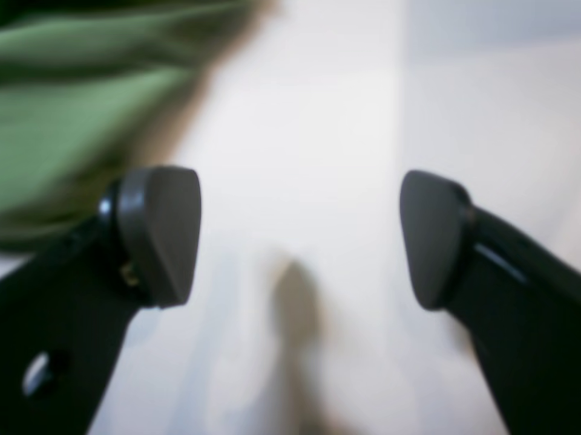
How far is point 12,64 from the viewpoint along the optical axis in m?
0.150

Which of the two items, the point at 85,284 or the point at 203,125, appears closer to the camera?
the point at 85,284

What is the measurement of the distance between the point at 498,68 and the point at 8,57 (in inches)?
9.81

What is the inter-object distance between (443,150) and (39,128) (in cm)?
19.9

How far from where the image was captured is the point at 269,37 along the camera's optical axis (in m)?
0.169

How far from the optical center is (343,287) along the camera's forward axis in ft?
0.541

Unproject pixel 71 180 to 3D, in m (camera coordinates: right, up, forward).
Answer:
(-0.097, 0.017, 0.150)

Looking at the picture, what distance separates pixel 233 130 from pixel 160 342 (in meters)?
0.105

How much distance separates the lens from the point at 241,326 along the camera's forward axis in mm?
157

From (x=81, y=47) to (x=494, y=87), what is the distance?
0.705 ft

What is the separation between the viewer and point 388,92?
17.6cm

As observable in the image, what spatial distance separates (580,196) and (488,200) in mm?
62

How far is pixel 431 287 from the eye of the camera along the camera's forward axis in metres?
0.081

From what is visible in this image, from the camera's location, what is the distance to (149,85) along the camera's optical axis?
0.158m

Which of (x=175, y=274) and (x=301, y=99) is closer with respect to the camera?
(x=175, y=274)

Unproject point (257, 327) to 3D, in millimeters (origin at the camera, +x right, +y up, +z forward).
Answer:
(-16, -52, 158)

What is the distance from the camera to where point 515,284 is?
0.199 feet

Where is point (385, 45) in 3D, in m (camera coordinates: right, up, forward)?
(0.052, 0.094, 0.178)

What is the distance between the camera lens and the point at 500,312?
64 mm

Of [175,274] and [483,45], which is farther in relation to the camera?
[483,45]

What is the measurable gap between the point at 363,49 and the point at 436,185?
0.126m
